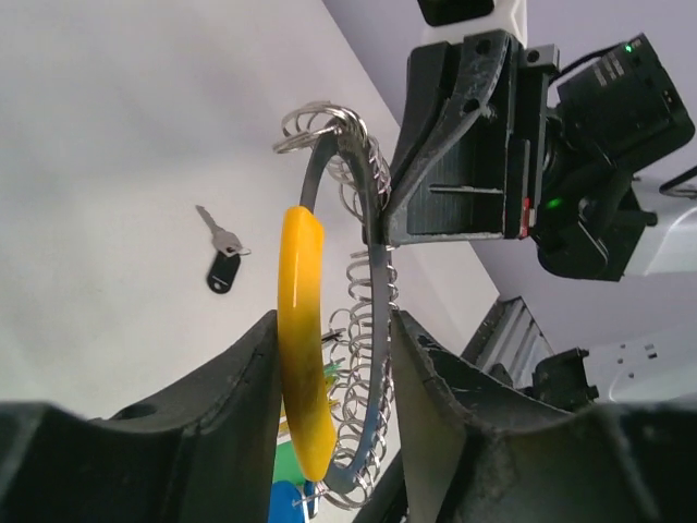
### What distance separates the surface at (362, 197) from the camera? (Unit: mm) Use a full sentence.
The surface at (362, 197) is at a depth of 171 mm.

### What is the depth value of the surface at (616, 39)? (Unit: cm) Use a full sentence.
From the lens, the surface at (616, 39) is about 65.2 cm away.

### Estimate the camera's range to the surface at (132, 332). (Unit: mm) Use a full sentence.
The distance from the camera to the surface at (132, 332) is 320 mm.

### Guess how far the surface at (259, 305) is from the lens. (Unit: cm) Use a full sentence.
The range from the camera to the surface at (259, 305) is 41.2 cm.

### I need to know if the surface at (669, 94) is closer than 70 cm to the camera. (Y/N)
Y

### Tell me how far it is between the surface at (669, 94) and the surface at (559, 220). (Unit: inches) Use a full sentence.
The 3D distance between the surface at (669, 94) and the surface at (559, 220) comes to 3.7 in.

